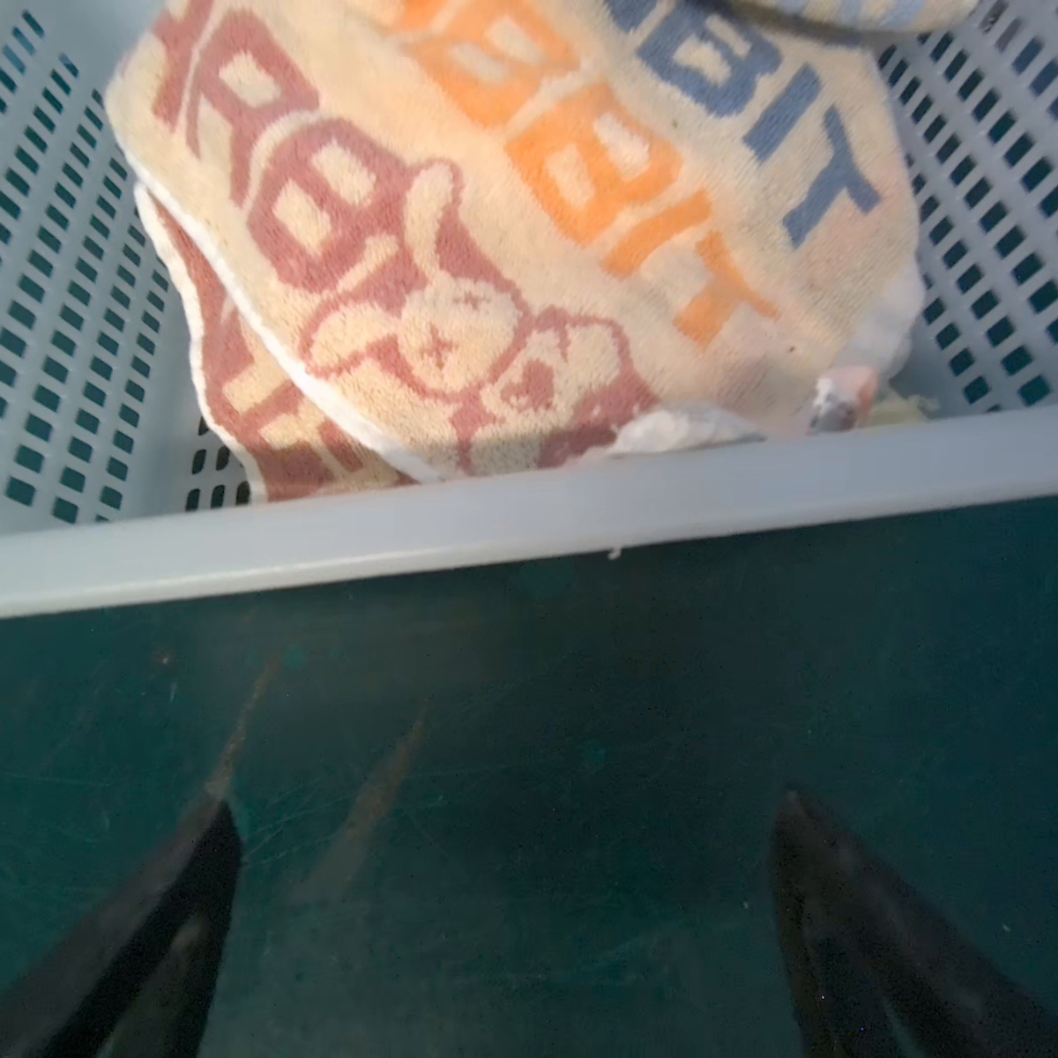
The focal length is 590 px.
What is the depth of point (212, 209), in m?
0.163
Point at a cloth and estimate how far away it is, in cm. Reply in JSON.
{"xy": [535, 222], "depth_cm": 16.3}
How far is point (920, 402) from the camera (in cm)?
19.2
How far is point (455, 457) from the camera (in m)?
0.154
